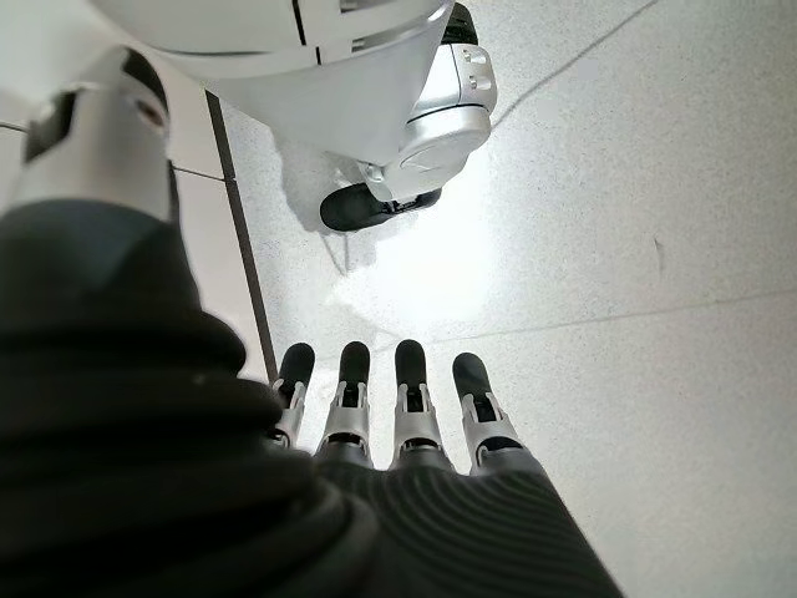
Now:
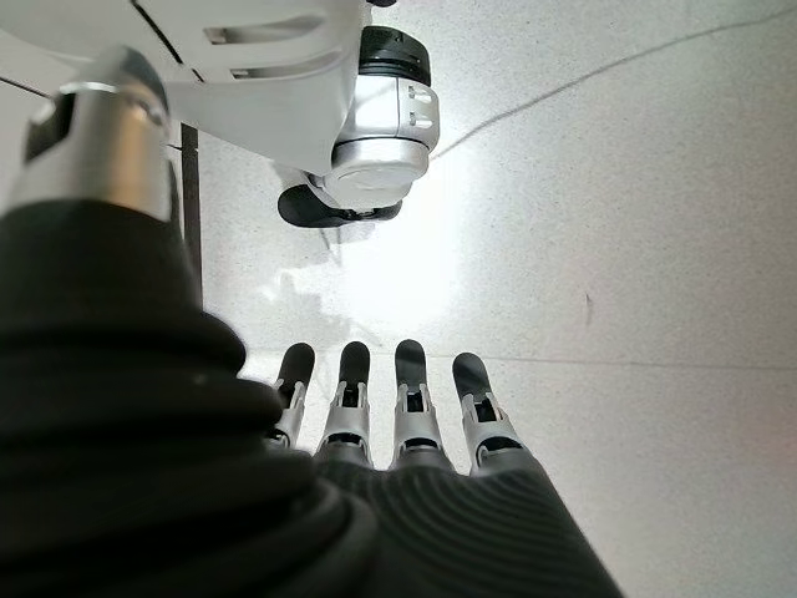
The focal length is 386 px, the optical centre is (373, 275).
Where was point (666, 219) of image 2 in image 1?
[725, 143]
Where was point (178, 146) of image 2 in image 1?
[221, 178]
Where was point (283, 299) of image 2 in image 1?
[340, 306]
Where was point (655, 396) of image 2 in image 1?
[749, 331]
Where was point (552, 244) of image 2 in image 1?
[606, 194]
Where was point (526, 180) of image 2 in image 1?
[565, 134]
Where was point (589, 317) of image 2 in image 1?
[661, 261]
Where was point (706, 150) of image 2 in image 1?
[752, 61]
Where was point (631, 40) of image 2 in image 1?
out of view
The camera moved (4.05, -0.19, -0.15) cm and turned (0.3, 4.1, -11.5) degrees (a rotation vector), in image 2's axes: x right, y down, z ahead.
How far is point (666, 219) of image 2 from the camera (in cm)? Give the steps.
In image 1: (725, 143)
Lens distortion: too large to triangulate
Depth by eye ≈ 60.9 cm
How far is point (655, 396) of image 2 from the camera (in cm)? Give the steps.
In image 1: (749, 331)
Lens distortion: too large to triangulate
Depth by eye ≈ 64.9 cm
